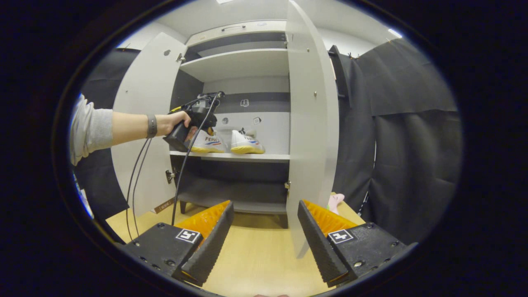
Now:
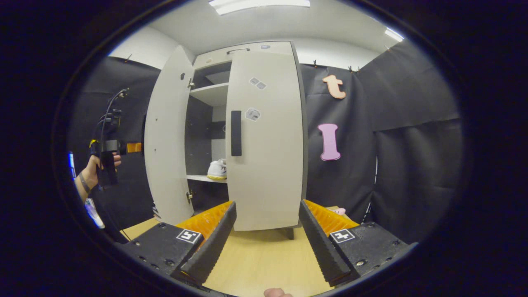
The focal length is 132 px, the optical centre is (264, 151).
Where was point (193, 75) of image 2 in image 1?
[185, 51]
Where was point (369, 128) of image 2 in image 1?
[368, 112]
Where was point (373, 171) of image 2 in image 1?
[371, 157]
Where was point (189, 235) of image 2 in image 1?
on the gripper
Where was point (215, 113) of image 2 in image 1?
[206, 89]
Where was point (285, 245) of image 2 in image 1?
[278, 234]
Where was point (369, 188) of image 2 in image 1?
[368, 175]
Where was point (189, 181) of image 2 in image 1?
[172, 158]
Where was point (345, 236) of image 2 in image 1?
on the gripper
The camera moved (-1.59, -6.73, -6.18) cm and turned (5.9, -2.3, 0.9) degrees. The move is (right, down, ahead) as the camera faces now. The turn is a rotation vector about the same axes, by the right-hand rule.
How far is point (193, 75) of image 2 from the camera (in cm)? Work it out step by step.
Match in image 1: (185, 51)
Lens distortion: too large to triangulate
Depth ≈ 48.7 cm
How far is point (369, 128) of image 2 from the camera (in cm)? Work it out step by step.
Match in image 1: (368, 112)
Lens distortion: too large to triangulate
Depth ≈ 85.9 cm
